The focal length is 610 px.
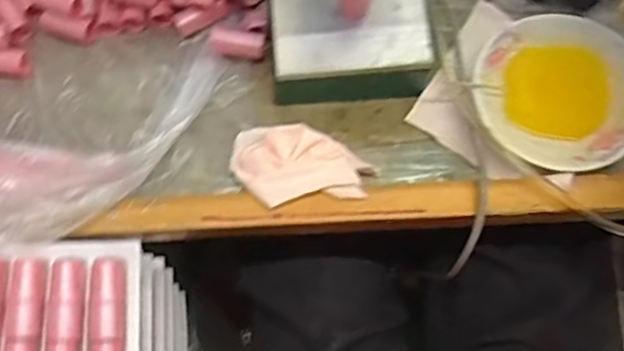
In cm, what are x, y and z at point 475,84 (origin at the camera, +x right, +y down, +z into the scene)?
(12.9, -7.2, 50.7)

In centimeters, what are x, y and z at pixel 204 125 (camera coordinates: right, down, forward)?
(-9.4, -4.2, 52.1)

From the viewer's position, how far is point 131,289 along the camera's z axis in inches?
17.18

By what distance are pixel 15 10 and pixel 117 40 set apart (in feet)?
0.322

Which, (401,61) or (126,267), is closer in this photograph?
(126,267)

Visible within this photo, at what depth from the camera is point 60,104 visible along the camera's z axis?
52.5 centimetres

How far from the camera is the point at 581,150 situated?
19.97 inches

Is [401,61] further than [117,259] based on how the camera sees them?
Yes

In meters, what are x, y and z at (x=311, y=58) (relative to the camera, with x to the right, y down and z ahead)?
(-0.002, -0.092, 0.494)

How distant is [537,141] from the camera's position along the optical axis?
50.9 cm

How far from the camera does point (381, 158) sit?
0.514 m

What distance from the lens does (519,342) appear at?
540 millimetres

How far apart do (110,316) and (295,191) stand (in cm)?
16.8

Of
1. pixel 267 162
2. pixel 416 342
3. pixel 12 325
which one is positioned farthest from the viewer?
pixel 416 342

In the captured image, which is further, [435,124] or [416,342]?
[416,342]

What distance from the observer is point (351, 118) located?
52.7 centimetres

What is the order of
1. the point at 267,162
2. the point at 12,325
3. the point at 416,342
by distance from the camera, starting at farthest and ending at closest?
the point at 416,342 > the point at 267,162 > the point at 12,325

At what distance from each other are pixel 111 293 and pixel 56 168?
0.113 meters

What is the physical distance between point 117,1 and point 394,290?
1.209 feet

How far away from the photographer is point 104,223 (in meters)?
0.460

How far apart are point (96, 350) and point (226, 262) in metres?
0.216

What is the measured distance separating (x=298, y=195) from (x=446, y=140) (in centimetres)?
13.5

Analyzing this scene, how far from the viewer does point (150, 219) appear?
461 millimetres
